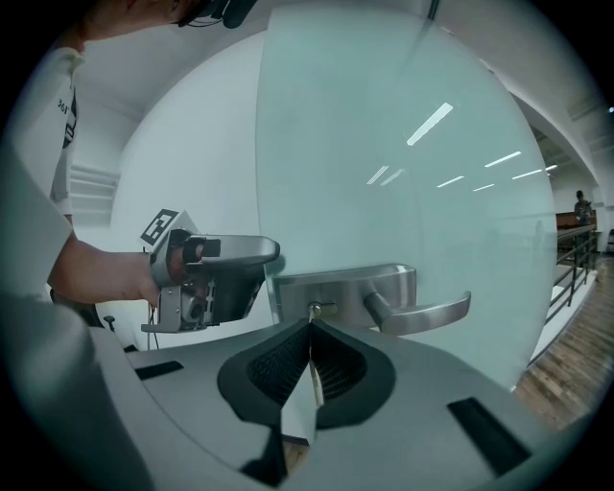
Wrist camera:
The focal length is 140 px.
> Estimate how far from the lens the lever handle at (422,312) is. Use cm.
9.9
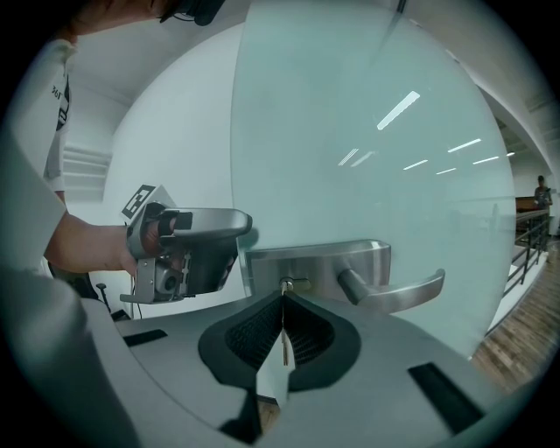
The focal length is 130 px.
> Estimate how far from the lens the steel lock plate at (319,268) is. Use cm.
13.7
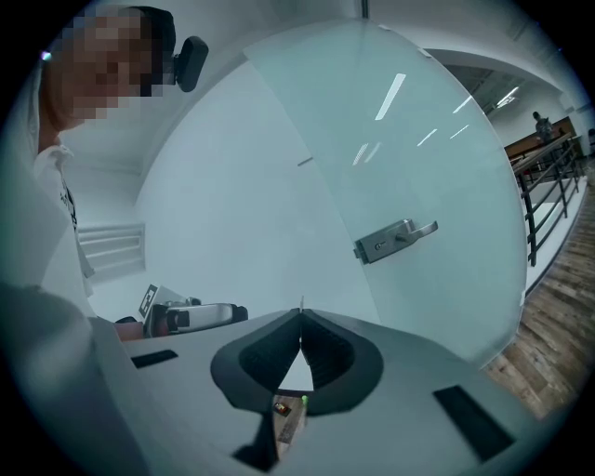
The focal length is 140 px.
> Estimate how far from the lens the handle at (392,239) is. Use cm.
33.7
